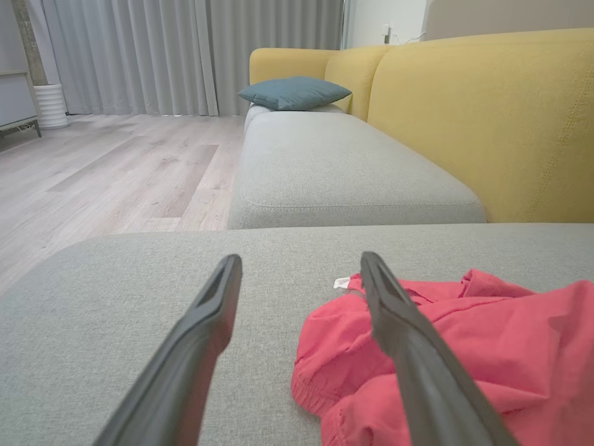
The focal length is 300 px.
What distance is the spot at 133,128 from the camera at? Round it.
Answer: about 282 centimetres
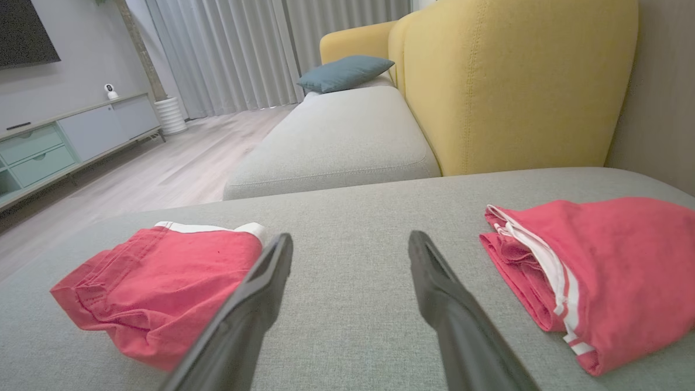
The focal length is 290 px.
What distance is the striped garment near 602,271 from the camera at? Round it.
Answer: about 23 centimetres
